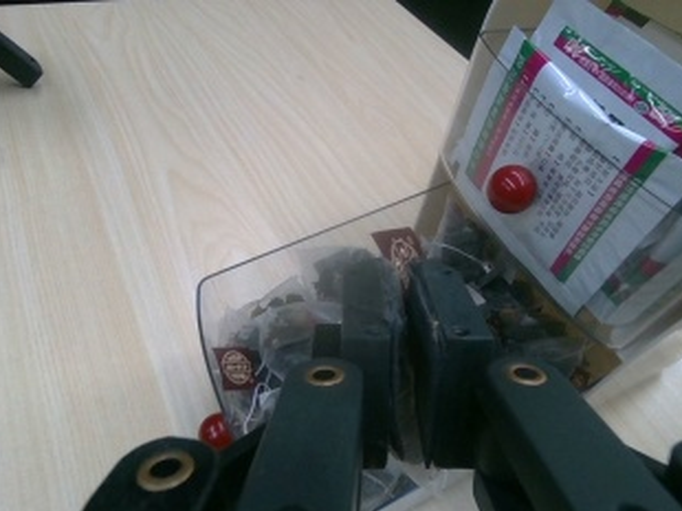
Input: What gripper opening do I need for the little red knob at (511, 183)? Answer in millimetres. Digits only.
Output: 16
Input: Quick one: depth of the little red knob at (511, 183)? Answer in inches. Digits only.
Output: 6.5
